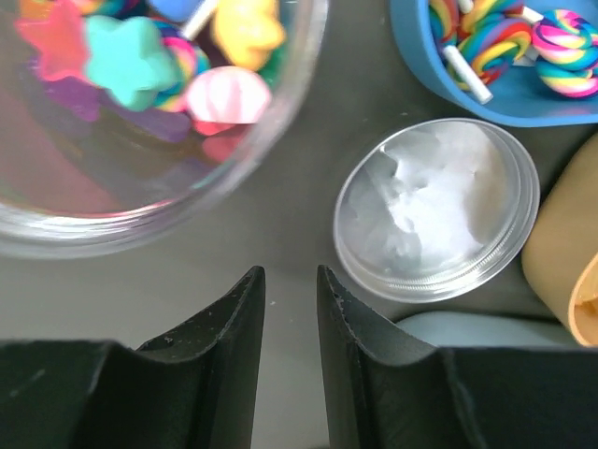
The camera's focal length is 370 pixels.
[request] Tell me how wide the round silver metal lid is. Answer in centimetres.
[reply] The breadth of the round silver metal lid is about 9.1 cm.
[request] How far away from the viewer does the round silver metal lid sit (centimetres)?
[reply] The distance between the camera and the round silver metal lid comes out to 16.5 cm.
